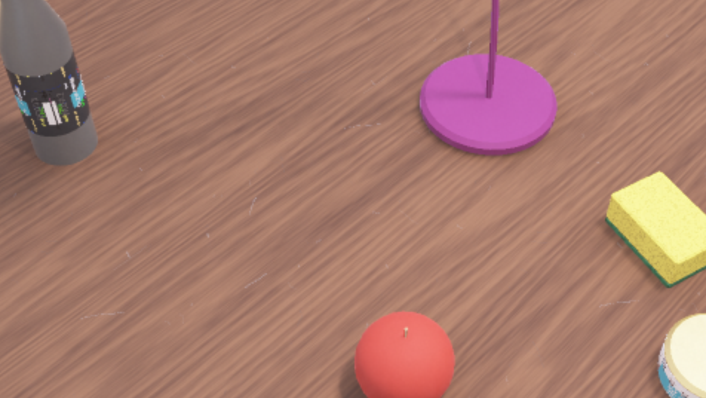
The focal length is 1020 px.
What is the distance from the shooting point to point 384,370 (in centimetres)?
77.0

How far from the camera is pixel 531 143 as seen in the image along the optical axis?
3.268 feet

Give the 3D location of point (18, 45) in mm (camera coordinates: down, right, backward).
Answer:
(-131, -284, -887)

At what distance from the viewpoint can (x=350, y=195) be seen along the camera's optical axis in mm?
968

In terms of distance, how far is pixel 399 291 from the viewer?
35.19 inches

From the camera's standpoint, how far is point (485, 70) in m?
1.054

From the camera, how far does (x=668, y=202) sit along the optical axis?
906 millimetres

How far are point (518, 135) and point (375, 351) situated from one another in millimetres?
314

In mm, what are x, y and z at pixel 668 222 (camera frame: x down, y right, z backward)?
(21, 281, -891)

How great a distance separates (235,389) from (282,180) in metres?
0.228

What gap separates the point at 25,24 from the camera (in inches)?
34.60

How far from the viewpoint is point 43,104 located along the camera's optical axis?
936mm

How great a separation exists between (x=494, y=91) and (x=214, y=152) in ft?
0.948

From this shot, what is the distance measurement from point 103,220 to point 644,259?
19.51 inches

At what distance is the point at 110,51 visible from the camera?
1.105 m

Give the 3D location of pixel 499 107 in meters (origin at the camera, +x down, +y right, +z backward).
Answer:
(-0.092, 0.148, -1.018)

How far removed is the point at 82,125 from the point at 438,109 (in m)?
0.343

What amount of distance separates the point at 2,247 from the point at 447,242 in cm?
39.8
